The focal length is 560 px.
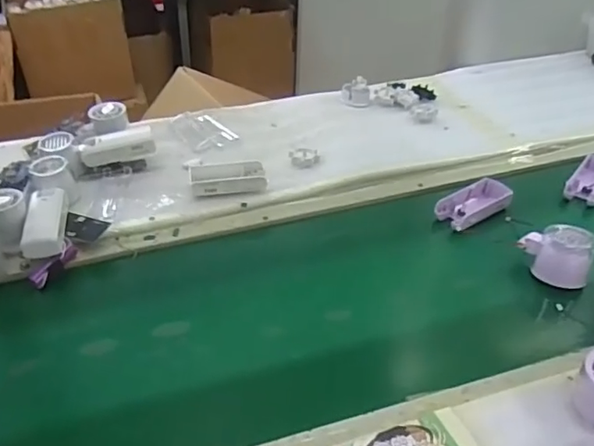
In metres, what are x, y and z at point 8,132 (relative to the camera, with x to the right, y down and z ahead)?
(-0.691, -0.217, 1.281)

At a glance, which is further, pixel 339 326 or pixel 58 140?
pixel 58 140

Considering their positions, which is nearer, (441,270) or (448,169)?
(441,270)

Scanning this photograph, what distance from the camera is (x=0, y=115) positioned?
4.151 ft

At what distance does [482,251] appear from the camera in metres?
0.730

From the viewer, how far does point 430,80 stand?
1.060m

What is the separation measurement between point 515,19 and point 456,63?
0.131m

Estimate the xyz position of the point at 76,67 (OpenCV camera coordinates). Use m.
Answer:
(-0.755, -0.532, 1.854)

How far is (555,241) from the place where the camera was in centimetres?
66.2

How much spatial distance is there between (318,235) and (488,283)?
21.4cm

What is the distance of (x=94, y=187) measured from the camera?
75.4 centimetres

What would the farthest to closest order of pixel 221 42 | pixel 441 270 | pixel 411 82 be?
pixel 221 42 → pixel 411 82 → pixel 441 270

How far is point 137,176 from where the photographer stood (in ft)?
2.594

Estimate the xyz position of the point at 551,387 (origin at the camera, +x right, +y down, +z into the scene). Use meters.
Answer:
(0.232, 0.151, 0.535)

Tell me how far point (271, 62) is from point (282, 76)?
0.075 metres

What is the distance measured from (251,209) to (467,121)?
41.2 cm

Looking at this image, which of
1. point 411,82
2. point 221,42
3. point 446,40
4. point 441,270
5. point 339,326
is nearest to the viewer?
point 339,326

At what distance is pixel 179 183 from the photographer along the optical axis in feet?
2.561

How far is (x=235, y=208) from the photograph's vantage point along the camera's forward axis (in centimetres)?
75.2

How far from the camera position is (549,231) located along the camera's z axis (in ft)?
2.192

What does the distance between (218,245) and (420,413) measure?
0.322 meters

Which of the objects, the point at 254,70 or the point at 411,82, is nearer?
the point at 411,82

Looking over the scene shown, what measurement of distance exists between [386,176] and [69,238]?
44.6 cm
